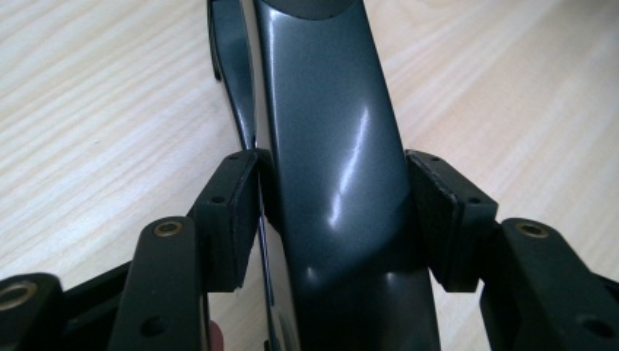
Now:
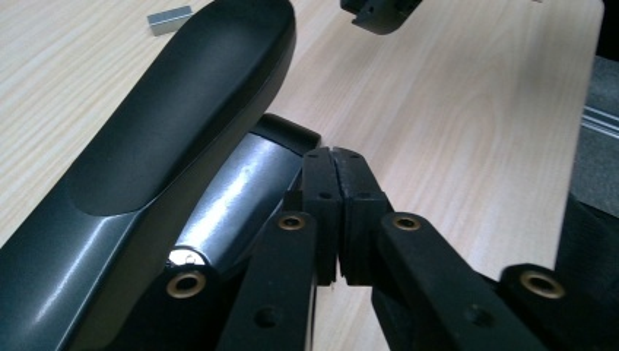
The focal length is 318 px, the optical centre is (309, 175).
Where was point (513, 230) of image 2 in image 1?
out of view
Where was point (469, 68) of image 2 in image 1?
out of view
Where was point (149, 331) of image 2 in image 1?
on the gripper
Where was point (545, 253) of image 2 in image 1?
out of view
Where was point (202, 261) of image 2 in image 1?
hidden
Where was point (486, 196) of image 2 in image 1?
out of view
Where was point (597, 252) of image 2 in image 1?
out of view
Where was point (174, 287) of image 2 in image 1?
on the gripper
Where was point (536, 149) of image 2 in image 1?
out of view
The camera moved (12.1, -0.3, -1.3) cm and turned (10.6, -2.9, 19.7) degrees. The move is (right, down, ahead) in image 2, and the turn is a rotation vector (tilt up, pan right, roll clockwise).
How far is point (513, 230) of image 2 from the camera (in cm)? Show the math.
Match in image 1: out of view, so can't triangulate
Depth ≈ 17.4 cm
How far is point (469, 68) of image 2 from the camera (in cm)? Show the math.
Match in image 1: out of view, so can't triangulate
Depth ≈ 23.2 cm
